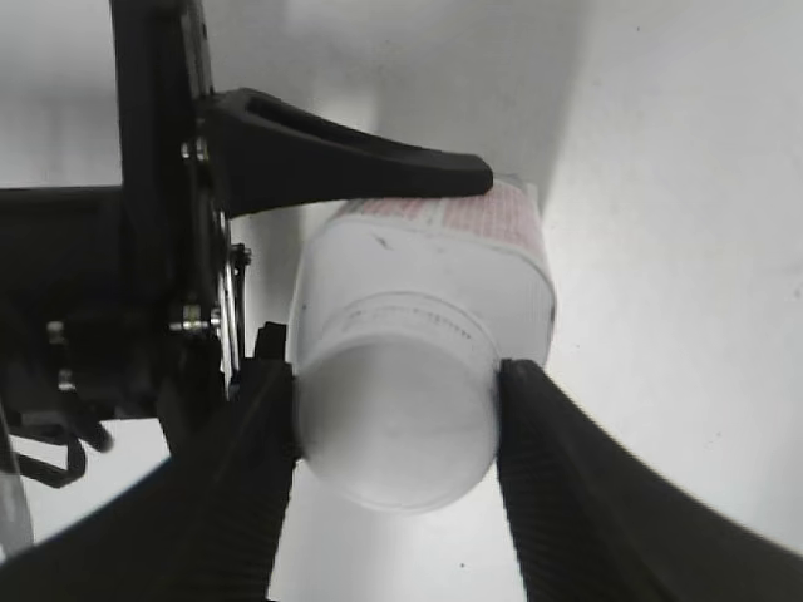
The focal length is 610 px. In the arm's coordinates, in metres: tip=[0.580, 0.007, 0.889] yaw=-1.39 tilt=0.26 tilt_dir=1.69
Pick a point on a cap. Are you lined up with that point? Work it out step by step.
Cap: at (394, 433)
Where the gripper would land: (398, 407)
Error right in the image ≈ 0.002 m
Error up in the image ≈ 0.005 m (measured in the arm's xy plane; from this camera angle, the point appears below the landing spot)
Image right, in the arm's axes = (cos(yaw), sin(yaw)) = (cos(-1.39), sin(-1.39)) = (0.180, -0.984)
Image up, in the arm's axes = (-sin(yaw), cos(yaw)) = (0.984, 0.180)
Move = error right * image right + error up * image up = 0.002 * (0.180, -0.984) + 0.005 * (0.984, 0.180) = (0.005, -0.001) m
Target = tip + move = (0.580, 0.007) + (0.005, -0.001) = (0.585, 0.006) m
Length of the move = sqrt(0.005^2 + (-0.001)^2) = 0.005 m
Lined up (within 0.02 m)? 0.005 < 0.02, so yes
